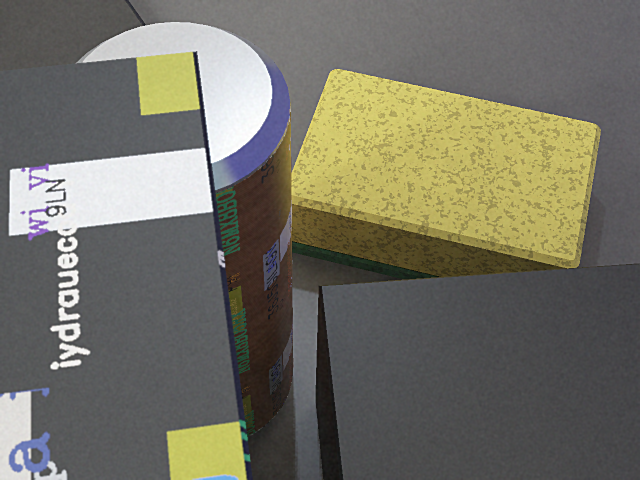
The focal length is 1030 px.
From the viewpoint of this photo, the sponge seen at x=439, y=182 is 34.4 centimetres away.
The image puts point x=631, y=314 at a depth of 27.1 centimetres.
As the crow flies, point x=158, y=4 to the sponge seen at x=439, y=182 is 16.5 centimetres.
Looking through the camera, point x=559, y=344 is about 26.5 centimetres away.
